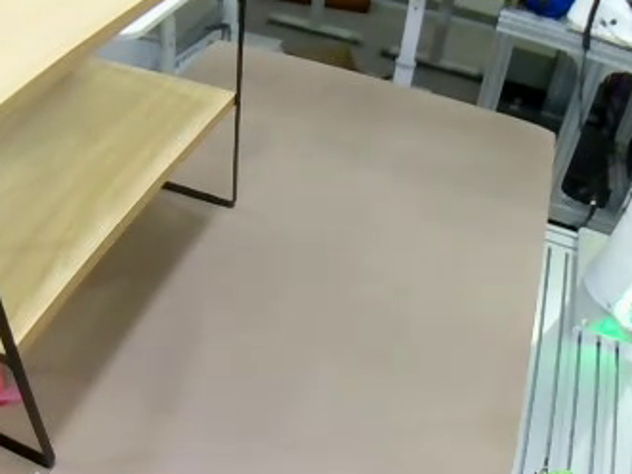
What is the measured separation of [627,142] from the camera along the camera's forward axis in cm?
242.6

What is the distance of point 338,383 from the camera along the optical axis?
0.674m

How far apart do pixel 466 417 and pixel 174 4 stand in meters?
1.017

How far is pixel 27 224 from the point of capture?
55.9cm

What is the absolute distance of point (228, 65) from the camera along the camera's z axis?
3.699 ft

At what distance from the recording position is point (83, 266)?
534 mm

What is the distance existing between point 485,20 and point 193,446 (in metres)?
3.360

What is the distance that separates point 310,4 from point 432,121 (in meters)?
2.696

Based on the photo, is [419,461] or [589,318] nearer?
[419,461]

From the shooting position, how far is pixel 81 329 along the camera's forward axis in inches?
27.02

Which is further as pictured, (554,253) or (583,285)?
(554,253)

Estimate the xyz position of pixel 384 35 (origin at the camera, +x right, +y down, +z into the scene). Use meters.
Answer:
(0.344, -1.015, 3.388)

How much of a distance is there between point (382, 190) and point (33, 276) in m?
0.514

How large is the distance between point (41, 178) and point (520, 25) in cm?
165.0

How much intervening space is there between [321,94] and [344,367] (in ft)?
1.755

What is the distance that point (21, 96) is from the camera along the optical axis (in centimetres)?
39.3

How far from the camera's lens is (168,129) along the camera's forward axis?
683mm

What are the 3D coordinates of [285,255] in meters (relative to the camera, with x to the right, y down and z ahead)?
(-0.035, 0.021, 0.800)

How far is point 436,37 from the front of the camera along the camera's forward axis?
10.576ft

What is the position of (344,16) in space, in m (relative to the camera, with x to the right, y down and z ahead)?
(0.151, -1.162, 3.536)

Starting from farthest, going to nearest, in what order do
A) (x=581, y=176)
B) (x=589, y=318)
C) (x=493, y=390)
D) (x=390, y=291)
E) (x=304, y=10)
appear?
(x=304, y=10) > (x=581, y=176) > (x=589, y=318) > (x=390, y=291) > (x=493, y=390)

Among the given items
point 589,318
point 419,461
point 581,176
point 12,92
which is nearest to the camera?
point 12,92

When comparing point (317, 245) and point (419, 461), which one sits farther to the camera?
point (317, 245)
